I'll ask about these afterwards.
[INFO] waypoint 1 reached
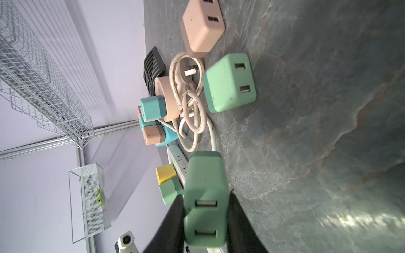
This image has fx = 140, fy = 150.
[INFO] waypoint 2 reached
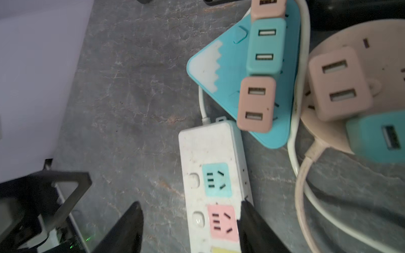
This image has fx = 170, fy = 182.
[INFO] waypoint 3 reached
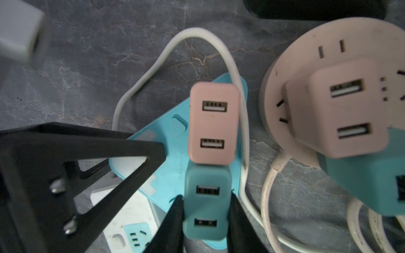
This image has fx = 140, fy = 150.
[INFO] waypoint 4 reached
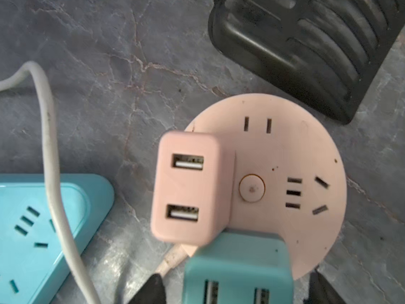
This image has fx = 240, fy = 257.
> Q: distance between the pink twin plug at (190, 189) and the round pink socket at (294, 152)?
Approximately 67 millimetres.
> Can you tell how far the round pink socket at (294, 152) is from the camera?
Approximately 129 millimetres.
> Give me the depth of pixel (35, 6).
Approximately 219 millimetres.
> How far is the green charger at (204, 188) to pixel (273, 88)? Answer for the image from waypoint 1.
Approximately 86 millimetres.
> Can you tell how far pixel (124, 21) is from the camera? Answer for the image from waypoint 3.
Approximately 160 millimetres.
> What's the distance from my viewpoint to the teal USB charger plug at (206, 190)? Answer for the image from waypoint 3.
Approximately 79 millimetres.
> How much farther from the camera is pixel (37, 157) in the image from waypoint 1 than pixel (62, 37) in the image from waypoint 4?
486 millimetres.
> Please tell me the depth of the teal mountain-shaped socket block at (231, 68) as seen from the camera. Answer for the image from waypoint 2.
Approximately 185 millimetres.
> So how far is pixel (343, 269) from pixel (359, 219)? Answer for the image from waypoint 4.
Approximately 31 millimetres.
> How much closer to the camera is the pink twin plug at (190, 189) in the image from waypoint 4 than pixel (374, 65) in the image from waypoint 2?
47 millimetres.
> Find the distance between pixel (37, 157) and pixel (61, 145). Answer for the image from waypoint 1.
Approximately 99 millimetres.
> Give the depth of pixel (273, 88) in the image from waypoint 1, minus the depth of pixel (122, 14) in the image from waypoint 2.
-253 millimetres.
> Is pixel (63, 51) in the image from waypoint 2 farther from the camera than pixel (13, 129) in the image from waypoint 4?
Yes.
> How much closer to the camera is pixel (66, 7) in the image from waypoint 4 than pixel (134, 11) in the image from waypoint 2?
129 millimetres.
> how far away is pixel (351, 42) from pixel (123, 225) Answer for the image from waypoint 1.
Approximately 942 millimetres.
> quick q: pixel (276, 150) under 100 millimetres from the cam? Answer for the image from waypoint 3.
No.
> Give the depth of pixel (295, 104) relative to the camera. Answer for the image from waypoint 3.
Approximately 87 millimetres.
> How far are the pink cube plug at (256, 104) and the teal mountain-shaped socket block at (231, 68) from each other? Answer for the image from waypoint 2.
Approximately 66 millimetres.
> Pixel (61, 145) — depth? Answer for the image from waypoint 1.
Approximately 739 millimetres.
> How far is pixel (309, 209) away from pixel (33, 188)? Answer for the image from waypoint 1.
Approximately 1039 millimetres.
